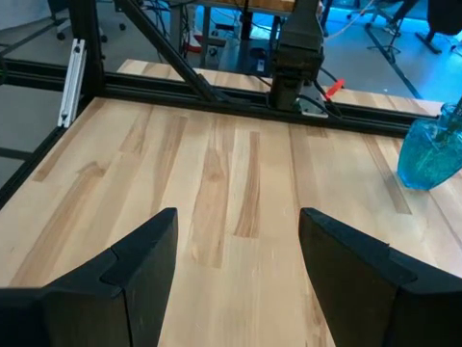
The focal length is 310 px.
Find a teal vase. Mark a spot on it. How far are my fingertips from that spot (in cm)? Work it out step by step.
Where the fingertips would meet: at (247, 223), depth ≈ 10.9 cm
Teal vase: at (440, 148), depth ≈ 43.0 cm
Ahead = object depth − fingertip depth = 43.0 − 10.9 = 32.1 cm
Right of the fingertips ≈ 30.0 cm
Down from the fingertips ≈ -4.8 cm
Distance = √(ahead² + right² + down²) = √(32.1² + 30.0² + (-4.8)²) = 44.2 cm
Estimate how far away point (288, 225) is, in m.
0.40
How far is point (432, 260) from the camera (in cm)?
38.2
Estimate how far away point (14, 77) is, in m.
0.61
